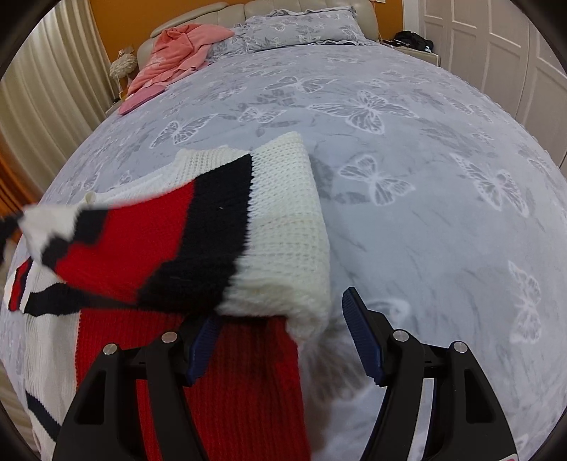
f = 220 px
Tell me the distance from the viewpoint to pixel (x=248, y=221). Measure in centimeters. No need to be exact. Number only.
15
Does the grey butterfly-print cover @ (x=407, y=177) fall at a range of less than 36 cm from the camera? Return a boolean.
true
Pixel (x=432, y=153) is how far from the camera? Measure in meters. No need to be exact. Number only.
0.20
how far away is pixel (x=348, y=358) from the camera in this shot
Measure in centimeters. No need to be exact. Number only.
11
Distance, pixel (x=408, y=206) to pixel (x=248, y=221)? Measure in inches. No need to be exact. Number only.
5
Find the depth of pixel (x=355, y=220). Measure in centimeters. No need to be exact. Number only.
17
